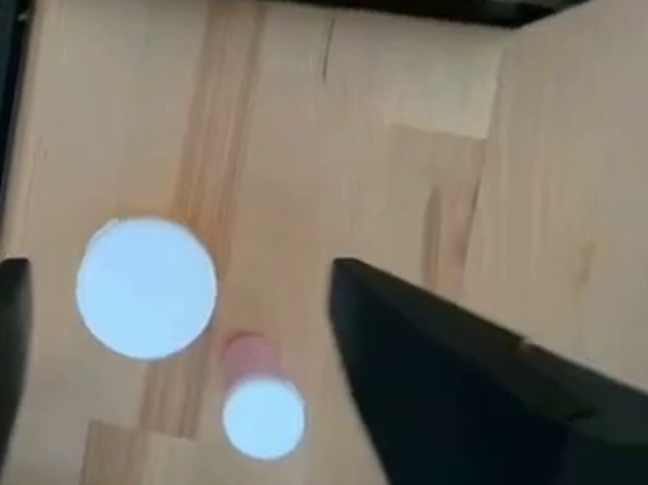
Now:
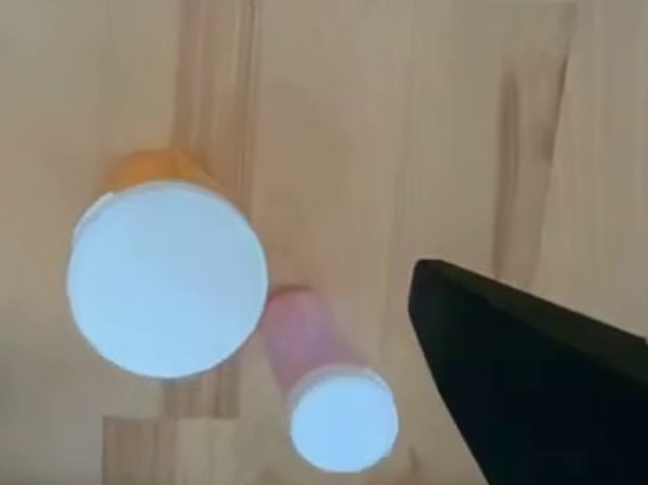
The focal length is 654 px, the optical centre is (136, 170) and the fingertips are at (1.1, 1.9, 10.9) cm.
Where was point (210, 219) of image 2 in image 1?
[181, 248]
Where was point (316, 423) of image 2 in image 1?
[245, 416]
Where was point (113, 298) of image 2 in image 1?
[108, 292]
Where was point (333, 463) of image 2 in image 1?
[254, 449]
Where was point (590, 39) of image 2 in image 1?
[498, 170]
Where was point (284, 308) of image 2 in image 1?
[241, 348]
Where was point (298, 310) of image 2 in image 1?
[253, 352]
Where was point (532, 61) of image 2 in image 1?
[452, 183]
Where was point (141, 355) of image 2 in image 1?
[122, 335]
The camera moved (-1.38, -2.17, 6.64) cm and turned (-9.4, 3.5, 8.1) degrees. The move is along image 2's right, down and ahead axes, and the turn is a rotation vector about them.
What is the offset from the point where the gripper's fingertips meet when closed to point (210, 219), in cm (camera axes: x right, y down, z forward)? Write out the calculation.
Match in image 1: (181, 248)
Lens distortion: small
Corrected for the turn = (181, 248) rotated by (9.4, -3.5, -8.1) degrees = (144, 136)
Disparity in y = 136 - 219 = -83 px
Pixels from centre = 136 - 170 = -34 px
Depth = (focal length * move down - pixels from centre * move ahead) / disparity = (654 * (-2.17) - (-34) * 6.64) / (-83) = (-1419.18 - (-225.76)) / (-83) = -1193.42 / (-83) = 14.4 cm
Right of the camera = (x - centre x) * depth / focal length = (210 - 136) * 14.4 / 654 = 1.6 cm
Down from the camera = (y - centre y) * depth / focal length = (219 - 170) * 14.4 / 654 = 1.1 cm
From the fingertips = (right, down, depth) - fingertips = (1.6, 1.1, 14.4) - (1.1, 1.9, 10.9) = (0.5, -0.8, 3.5) cm
Between the fingers? no
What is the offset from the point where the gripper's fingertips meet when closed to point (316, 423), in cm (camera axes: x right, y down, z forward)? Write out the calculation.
Match in image 1: (245, 416)
Lens distortion: small
Corrected for the turn = (245, 416) rotated by (9.4, -3.5, -8.1) degrees = (225, 284)
Disparity in y = 284 - 423 = -139 px
Pixels from centre = 284 - 170 = 114 px
Depth = (focal length * move down - pixels from centre * move ahead) / disparity = (654 * (-2.17) - 114 * 6.64) / (-139) = (-1419.18 - 756.96) / (-139) = -2176.14 / (-139) = 15.7 cm
Right of the camera = (x - centre x) * depth / focal length = (316 - 136) * 15.7 / 654 = 4.3 cm
Down from the camera = (y - centre y) * depth / focal length = (423 - 170) * 15.7 / 654 = 6.1 cm
From the fingertips = (right, down, depth) - fingertips = (4.3, 6.1, 15.7) - (1.1, 1.9, 10.9) = (3.2, 4.2, 4.8) cm
Between the fingers? no
